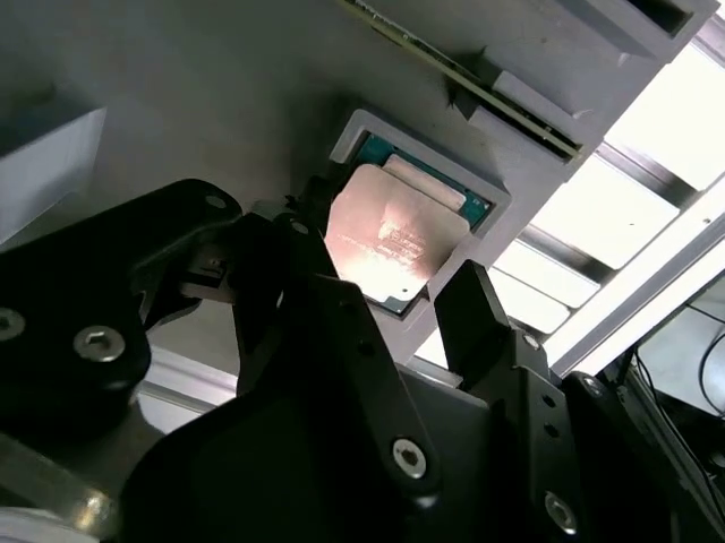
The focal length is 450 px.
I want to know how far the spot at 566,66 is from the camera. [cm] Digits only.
13.1
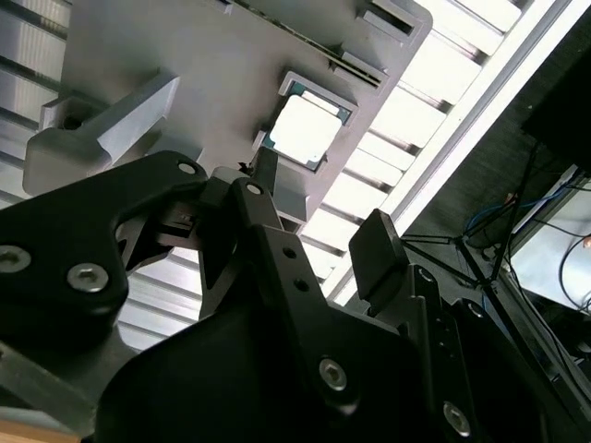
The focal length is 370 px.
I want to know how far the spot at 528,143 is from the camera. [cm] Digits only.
117.9
